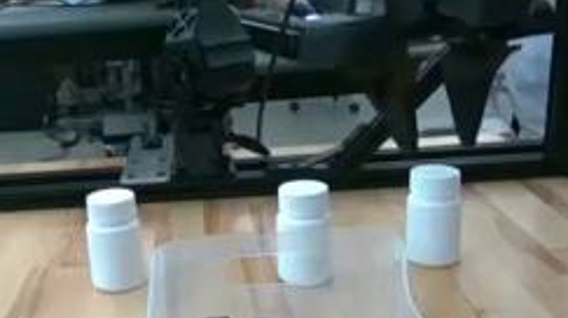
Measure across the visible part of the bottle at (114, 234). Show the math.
Real size ≈ 7.8 cm
Edges: (110, 189), (120, 291)
Size in the image = √((120 - 110)² + (291 - 189)²) = 102 px
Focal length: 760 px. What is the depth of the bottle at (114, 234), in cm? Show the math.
Distance = focal length × real size / size in the image = 760 × 7.8 / 102 = 58.1 cm
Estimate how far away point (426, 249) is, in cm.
58.4
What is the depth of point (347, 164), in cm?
75.1
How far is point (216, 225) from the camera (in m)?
0.689
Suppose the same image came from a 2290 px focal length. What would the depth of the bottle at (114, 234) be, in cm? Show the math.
Distance = focal length × real size / size in the image = 2290 × 7.8 / 102 = 175.1 cm
